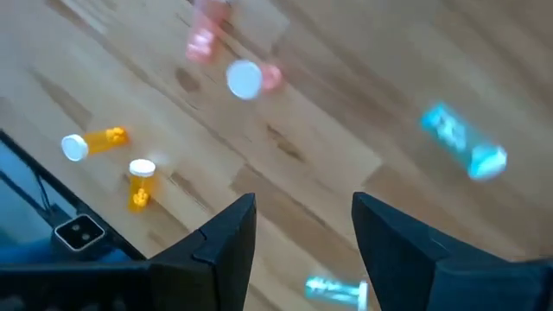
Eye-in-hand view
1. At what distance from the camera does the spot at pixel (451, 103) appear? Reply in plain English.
22.8 centimeters or so.
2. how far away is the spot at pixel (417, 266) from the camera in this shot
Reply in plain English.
6.5 centimeters from the camera.
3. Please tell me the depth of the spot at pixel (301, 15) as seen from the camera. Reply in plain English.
Maybe 23.9 centimeters.
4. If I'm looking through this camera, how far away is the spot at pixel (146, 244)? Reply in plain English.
Somewhere near 38.0 centimeters.
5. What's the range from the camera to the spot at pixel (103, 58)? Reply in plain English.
31.1 centimeters or so.
